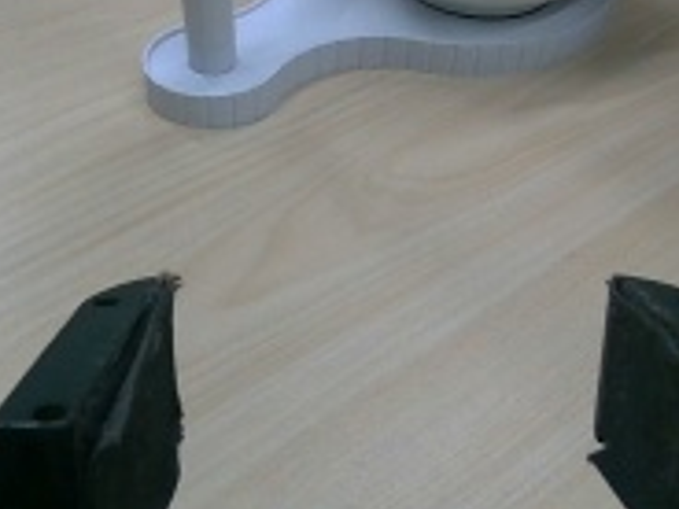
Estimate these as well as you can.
- What's the distance to point (352, 392) from the camera position, in cm?
- 23.6 cm.
- How far away from the viewer does point (1, 459) sit, in cm?
- 6.9 cm.
- Range to point (293, 256), in cm?
- 27.4 cm.
- Give the depth of point (507, 341) relative to the camera. Report lengths in cm.
- 25.3 cm.
- Tell me the distance between the camera and point (525, 477). Report lengths in cm.
- 21.9 cm.
